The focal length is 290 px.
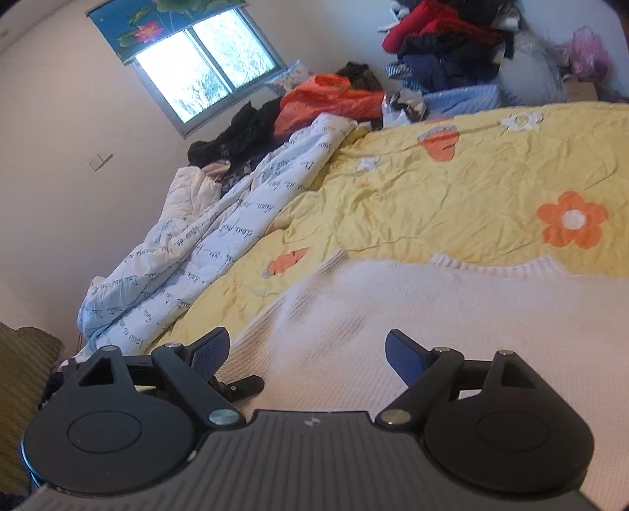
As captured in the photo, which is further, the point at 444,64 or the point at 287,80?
the point at 287,80

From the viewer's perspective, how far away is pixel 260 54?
2038mm

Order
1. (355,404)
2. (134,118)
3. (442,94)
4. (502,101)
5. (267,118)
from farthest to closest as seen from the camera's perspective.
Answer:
(134,118) → (267,118) → (442,94) → (502,101) → (355,404)

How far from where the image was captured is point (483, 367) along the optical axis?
8.0 centimetres

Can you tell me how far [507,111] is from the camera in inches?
17.99

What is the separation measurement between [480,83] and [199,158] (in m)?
1.425

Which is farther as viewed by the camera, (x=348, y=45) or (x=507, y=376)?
(x=348, y=45)

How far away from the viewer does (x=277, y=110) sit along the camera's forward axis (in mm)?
1033

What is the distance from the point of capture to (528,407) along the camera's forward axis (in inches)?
1.96

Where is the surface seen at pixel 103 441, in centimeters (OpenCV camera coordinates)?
(-3.9, 3.4, 3.7)

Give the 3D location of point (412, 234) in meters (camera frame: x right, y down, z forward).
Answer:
(0.134, -0.038, 0.369)

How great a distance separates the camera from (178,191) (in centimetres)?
82.2

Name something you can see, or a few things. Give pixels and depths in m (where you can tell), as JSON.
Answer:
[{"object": "white printed quilt", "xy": [204, 243], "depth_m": 0.629}, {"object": "window", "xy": [204, 67]}]

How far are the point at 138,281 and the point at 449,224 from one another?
618mm

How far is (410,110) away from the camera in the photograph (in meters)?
0.706

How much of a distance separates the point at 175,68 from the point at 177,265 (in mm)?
1974

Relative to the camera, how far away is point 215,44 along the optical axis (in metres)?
1.802

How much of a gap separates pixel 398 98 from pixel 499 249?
626mm
